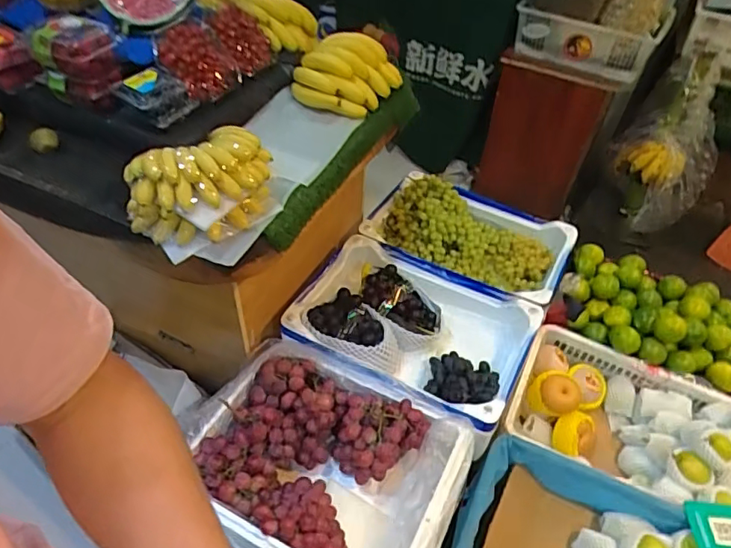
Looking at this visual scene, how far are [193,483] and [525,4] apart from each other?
146.0cm

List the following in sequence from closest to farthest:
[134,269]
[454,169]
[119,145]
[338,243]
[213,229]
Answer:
[213,229] → [119,145] → [134,269] → [338,243] → [454,169]

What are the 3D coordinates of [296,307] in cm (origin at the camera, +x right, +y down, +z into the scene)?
(-16.5, 8.1, 128.1)

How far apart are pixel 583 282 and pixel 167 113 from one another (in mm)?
1157

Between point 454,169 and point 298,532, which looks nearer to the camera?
point 298,532

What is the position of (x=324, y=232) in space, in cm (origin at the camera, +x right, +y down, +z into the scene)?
(-11.9, -12.2, 157.2)

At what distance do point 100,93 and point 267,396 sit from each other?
66.2 cm

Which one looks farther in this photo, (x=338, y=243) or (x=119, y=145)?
(x=338, y=243)

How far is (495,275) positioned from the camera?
4.985 feet

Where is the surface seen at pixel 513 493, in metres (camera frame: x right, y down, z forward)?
(0.340, 0.503, 1.229)

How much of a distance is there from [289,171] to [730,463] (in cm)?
112.0

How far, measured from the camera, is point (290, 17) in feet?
3.71

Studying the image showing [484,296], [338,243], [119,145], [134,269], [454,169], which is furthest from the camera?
[454,169]

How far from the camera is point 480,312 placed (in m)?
1.39

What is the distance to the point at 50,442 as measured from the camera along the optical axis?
1.314 ft

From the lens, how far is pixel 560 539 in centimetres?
116.7

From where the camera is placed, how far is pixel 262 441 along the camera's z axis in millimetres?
1051

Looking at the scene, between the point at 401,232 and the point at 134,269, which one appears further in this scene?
the point at 401,232

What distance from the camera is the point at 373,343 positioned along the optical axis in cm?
124.0

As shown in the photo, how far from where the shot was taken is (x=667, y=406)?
1.34 meters

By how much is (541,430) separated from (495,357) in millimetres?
214

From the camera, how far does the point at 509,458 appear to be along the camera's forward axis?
1209mm

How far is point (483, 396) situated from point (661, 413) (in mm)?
504
